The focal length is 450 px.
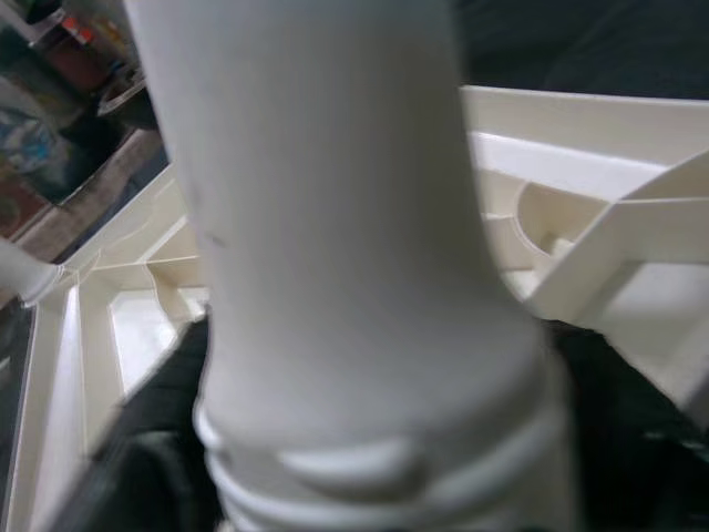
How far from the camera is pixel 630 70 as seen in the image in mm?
229

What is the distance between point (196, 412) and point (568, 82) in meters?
0.262

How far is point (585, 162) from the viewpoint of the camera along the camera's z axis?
17.9 centimetres

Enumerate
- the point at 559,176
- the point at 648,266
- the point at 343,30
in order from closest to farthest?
the point at 343,30 < the point at 648,266 < the point at 559,176

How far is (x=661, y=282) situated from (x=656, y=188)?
1.08 inches

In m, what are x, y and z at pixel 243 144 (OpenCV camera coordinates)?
(-0.016, -0.017, 0.062)

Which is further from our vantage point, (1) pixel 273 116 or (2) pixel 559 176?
(2) pixel 559 176

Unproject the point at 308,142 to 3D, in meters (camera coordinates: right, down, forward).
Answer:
(-0.007, -0.016, 0.060)

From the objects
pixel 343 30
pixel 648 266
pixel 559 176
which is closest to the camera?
pixel 343 30

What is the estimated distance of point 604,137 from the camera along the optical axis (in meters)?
0.173

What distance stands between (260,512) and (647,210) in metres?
0.127

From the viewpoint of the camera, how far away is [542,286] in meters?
0.143

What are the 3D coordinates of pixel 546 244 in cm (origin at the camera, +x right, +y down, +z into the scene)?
(6.9, -0.8, 16.8)

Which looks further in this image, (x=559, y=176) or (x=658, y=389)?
(x=559, y=176)

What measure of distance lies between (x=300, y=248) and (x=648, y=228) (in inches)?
4.58

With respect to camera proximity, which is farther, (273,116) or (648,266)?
(648,266)

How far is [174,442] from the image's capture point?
0.061 meters

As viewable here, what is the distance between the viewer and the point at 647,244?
136mm

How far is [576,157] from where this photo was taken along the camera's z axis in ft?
0.604

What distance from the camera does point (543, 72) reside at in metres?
0.271

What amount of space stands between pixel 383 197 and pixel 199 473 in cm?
4.5

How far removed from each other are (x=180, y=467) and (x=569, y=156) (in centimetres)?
18.3

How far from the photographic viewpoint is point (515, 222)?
0.166 m
